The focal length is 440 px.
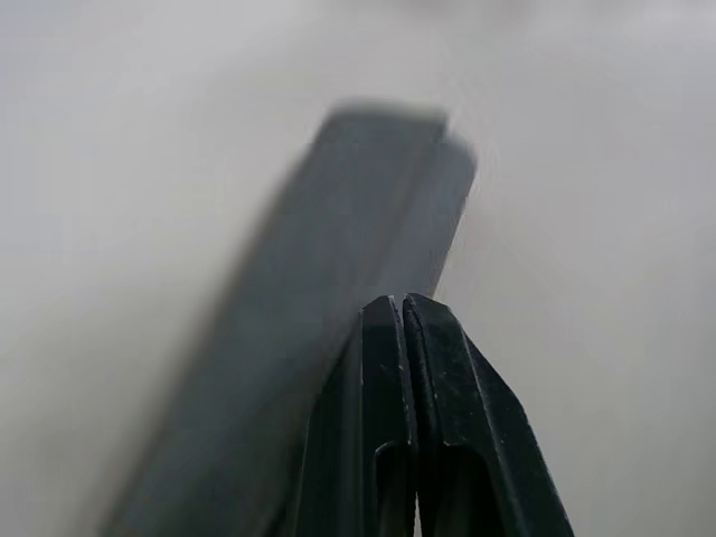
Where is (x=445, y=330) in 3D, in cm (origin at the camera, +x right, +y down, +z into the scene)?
(1.4, 1.0, 7.3)

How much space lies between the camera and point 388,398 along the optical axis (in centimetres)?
6.2

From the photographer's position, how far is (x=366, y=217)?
4.65 inches

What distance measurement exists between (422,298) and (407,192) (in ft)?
0.15

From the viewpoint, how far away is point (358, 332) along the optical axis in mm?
75

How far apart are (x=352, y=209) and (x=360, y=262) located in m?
0.02

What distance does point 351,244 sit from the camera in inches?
4.48

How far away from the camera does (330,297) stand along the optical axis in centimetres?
10.5

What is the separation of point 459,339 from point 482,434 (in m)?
0.02

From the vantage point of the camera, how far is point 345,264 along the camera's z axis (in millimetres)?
111

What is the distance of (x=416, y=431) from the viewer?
0.195 ft

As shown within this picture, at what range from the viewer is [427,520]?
63mm

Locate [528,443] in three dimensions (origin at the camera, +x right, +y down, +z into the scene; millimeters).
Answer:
(23, 23, 58)

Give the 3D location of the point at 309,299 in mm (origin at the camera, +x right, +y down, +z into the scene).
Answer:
(-11, 7, 105)

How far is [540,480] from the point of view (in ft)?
0.18
